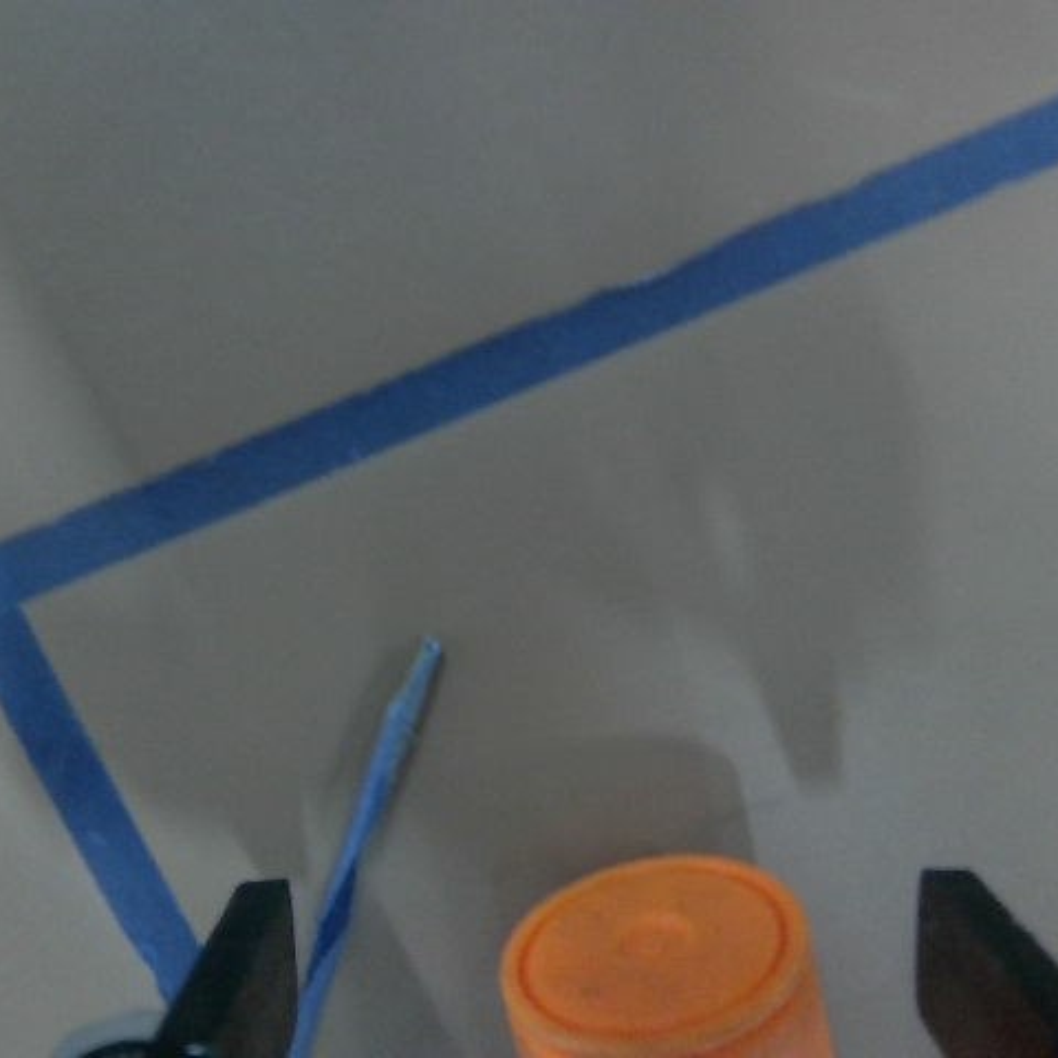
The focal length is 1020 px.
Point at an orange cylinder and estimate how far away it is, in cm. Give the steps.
Position in the image: (671, 957)
Opposite edges: (503, 956), (812, 956)
Span in pixels = 812 − 503 = 309 px
True span ≈ 4.5 cm
Distance from the camera = focal length × true span ÷ span in pixels = 1020 × 4.5 ÷ 309 = 14.9 cm
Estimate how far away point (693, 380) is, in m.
0.161
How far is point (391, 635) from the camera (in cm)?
16.2
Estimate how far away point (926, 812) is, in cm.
17.8
